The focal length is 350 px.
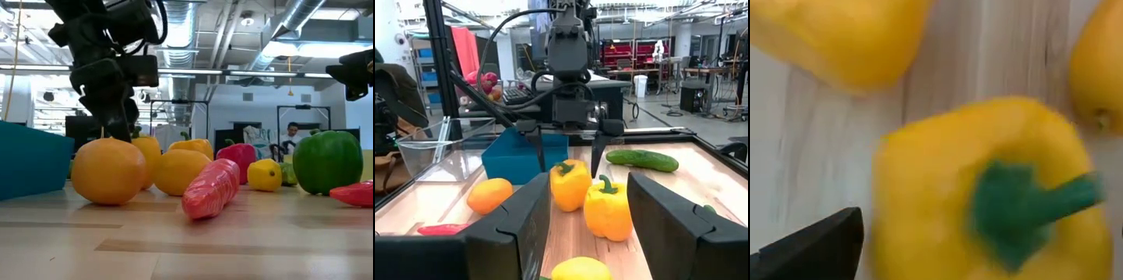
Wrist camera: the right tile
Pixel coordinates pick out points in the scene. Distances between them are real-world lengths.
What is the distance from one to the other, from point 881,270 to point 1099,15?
125 millimetres

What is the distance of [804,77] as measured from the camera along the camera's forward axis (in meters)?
0.171

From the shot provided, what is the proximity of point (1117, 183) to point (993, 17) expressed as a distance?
0.101 metres

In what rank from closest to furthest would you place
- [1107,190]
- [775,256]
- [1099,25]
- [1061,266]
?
[775,256]
[1061,266]
[1099,25]
[1107,190]

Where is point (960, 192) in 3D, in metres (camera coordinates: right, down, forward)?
(0.007, 0.014, 0.094)

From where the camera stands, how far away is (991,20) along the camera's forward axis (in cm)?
17.5

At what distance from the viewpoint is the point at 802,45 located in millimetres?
111

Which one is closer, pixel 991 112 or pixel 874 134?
pixel 991 112

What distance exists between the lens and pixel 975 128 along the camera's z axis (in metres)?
0.099

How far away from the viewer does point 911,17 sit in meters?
0.113

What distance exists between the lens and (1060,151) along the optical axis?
3.89 inches

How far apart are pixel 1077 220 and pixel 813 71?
0.102m

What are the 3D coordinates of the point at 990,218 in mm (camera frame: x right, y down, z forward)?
(15, 21, 93)

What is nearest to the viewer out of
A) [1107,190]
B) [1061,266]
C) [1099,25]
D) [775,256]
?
[775,256]

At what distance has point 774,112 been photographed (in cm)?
16.9

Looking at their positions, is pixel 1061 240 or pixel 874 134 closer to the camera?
pixel 1061 240

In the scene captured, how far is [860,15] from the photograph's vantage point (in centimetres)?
10.5

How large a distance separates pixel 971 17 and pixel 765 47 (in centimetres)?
9.4

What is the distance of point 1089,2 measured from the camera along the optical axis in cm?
17.7

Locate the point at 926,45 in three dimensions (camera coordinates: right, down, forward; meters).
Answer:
(-0.005, -0.045, 0.174)

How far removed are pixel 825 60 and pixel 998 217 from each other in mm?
72

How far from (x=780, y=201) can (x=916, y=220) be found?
9.5cm
